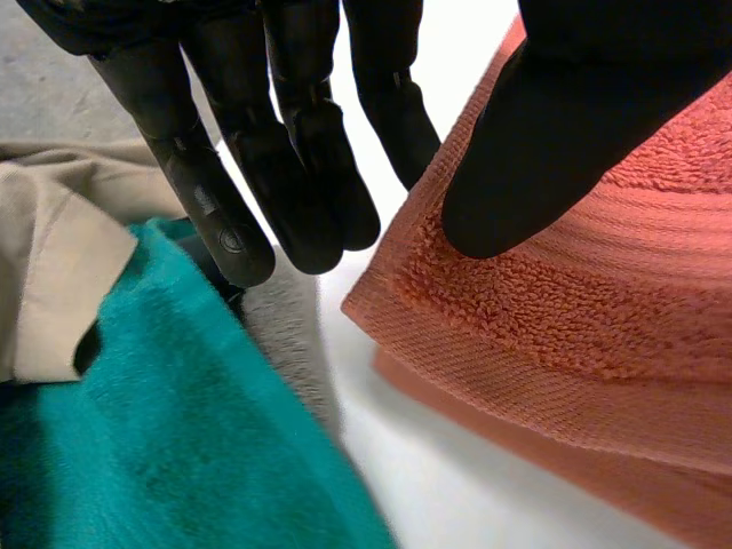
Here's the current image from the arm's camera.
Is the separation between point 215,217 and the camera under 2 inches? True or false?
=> False
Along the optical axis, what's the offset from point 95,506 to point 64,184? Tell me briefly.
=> About 2.2 inches further away.
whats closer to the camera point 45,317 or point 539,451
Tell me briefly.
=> Point 539,451, it seems.
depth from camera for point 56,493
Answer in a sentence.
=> The camera is 6.7 inches from point 56,493.
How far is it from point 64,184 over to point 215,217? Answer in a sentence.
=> My estimate is 5.6 inches.
